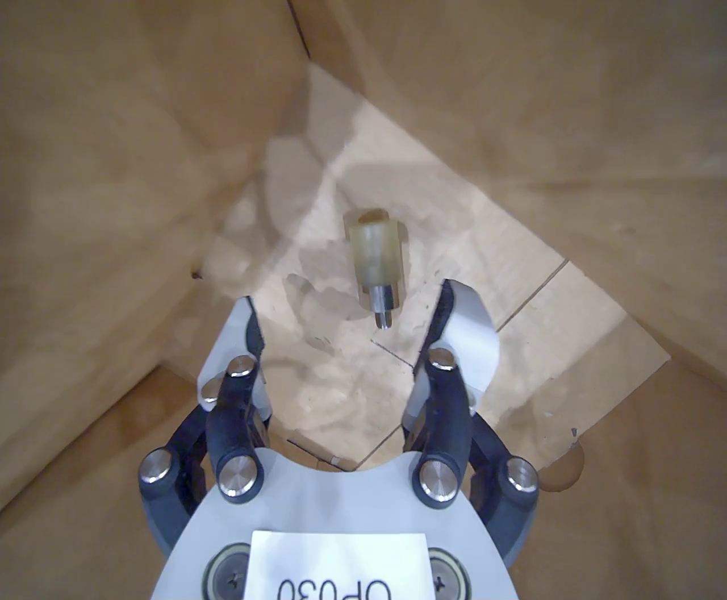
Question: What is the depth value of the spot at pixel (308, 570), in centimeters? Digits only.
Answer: 11

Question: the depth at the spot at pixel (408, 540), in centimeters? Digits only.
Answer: 12

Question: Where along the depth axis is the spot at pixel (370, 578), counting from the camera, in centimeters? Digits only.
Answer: 11

